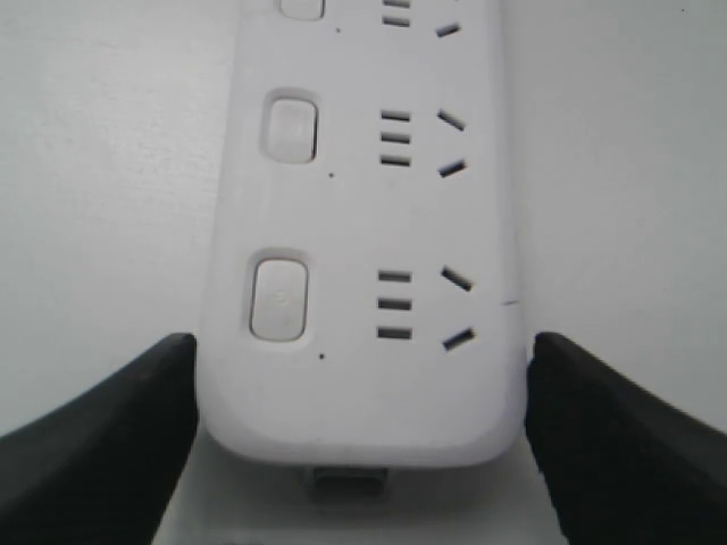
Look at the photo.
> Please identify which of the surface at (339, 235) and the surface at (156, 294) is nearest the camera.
the surface at (339, 235)
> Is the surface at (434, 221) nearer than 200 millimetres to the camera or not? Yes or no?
yes
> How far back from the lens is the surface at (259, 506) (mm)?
130 millimetres
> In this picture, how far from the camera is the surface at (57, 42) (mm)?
167 millimetres
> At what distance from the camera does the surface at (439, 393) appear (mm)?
111 millimetres
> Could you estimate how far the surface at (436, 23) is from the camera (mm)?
143 millimetres
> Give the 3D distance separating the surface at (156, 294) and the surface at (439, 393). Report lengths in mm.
78 millimetres
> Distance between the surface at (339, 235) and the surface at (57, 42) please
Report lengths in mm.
113 millimetres
